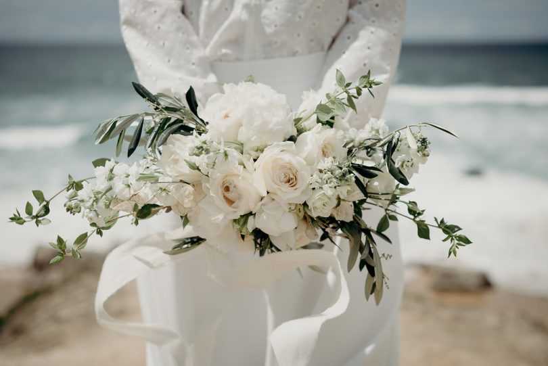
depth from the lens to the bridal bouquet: 0.94 metres.
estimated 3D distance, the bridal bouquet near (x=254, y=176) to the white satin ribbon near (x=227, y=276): 0.19 metres.
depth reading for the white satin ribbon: 1.07 metres.
